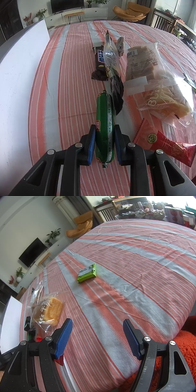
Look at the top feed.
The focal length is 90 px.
Operator: What's the distance between the striped tablecloth @ [67, 75] and the green sausage stick @ [103, 108], in inches?
Robot: 4.3
Operator: How far away from the viewer does the small brown snack @ [120, 43] sit, in inches?
Robot: 7.9
Operator: Taking depth into account, what's the distance between the red packet @ [168, 144] and the small brown snack @ [120, 43], in inches?
Robot: 9.1
Operator: From the camera's point of view, is the green sausage stick @ [103, 108] more than 10 in away? Answer yes or no.
Robot: No
Operator: How far from the camera would you say the brown chocolate bar @ [99, 63] is, in inches?
Robot: 6.5
Operator: depth of the striped tablecloth @ [67, 75]
(in inches)
Robot: 6.9
Operator: Looking at this photo, would you say the red packet @ [168, 144] is nearer to the camera than pixel [123, 32]? Answer yes or no.
Robot: Yes
Operator: Report the depth value at pixel [41, 61]. (in inches)
Robot: 8.2
